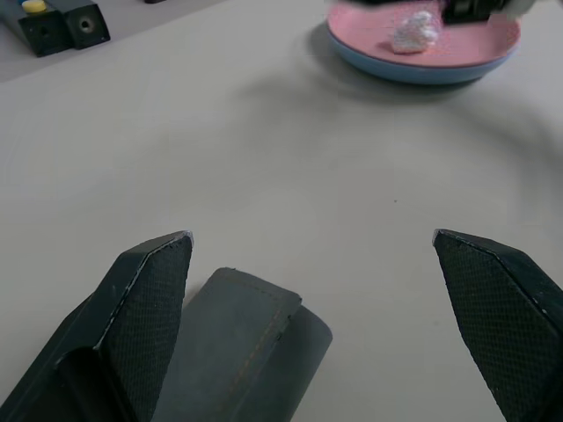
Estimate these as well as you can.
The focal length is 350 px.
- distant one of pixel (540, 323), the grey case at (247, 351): the grey case at (247, 351)
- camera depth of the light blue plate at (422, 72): 29.7 cm
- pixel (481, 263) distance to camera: 7.8 cm
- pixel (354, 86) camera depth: 32.1 cm
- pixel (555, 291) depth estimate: 6.4 cm
